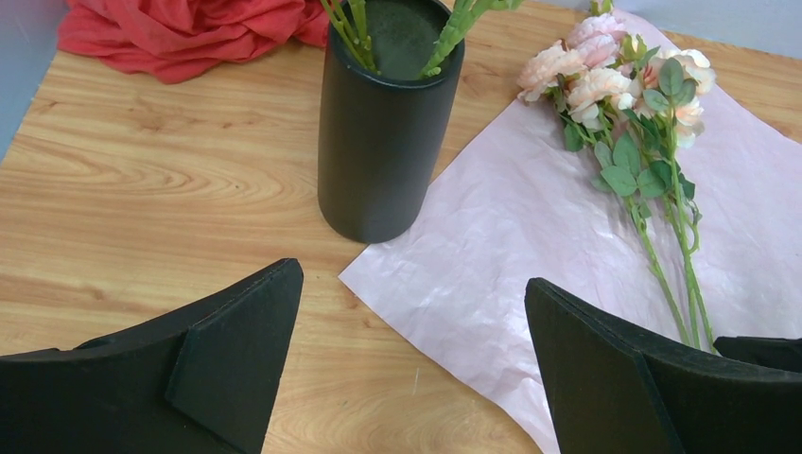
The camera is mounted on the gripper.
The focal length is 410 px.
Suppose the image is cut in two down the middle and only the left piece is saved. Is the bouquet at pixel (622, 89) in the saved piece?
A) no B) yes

A) no

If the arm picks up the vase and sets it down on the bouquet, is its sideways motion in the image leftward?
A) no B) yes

A) no

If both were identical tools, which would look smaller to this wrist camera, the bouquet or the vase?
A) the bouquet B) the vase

A) the bouquet

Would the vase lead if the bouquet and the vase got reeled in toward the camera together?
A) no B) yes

B) yes

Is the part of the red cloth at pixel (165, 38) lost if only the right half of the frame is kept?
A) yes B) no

A) yes

